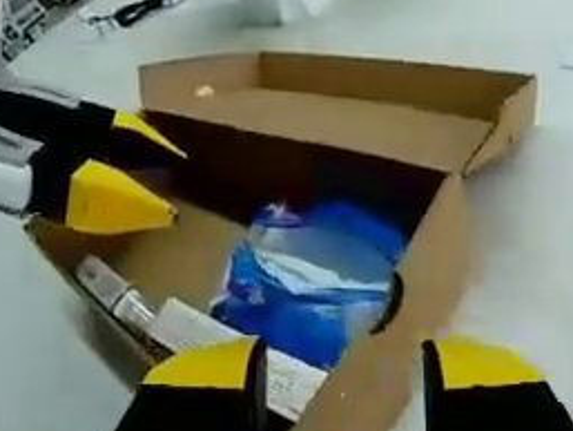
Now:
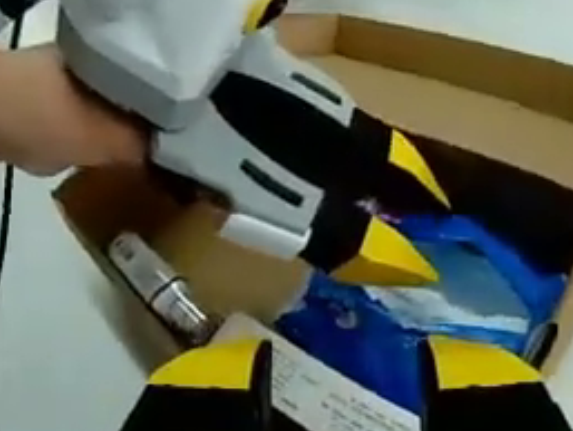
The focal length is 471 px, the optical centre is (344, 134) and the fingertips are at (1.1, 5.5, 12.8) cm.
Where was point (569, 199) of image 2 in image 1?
[420, 173]
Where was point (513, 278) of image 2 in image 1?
[387, 250]
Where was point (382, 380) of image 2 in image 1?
[290, 343]
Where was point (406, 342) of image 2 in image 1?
[305, 309]
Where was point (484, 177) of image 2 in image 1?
[356, 168]
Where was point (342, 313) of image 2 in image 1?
[251, 292]
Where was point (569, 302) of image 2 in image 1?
[413, 261]
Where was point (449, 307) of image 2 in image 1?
[339, 279]
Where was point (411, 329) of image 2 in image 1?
[302, 296]
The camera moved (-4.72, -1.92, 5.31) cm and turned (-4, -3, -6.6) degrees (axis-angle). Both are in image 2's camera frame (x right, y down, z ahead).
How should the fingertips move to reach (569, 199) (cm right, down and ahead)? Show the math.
In image 1: (420, 173)
Lens distortion: too large to triangulate
Estimated depth: about 18.7 cm
Right of the camera: about 9.8 cm
Down from the camera: about 2.8 cm
Offset = (right, down, depth) - fingertips = (9.8, 2.8, 18.7) - (1.1, 5.5, 12.8) = (8.7, -2.7, 5.9) cm
Would the fingertips close on that exact spot? no
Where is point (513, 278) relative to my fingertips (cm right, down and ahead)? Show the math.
In image 1: (387, 250)
Lens distortion: too large to triangulate
Estimated depth: about 19.6 cm
Right of the camera: about 7.7 cm
Down from the camera: about 6.5 cm
Offset = (right, down, depth) - fingertips = (7.7, 6.5, 19.6) - (1.1, 5.5, 12.8) = (6.6, 1.0, 6.8) cm
Would the fingertips close on that exact spot? no
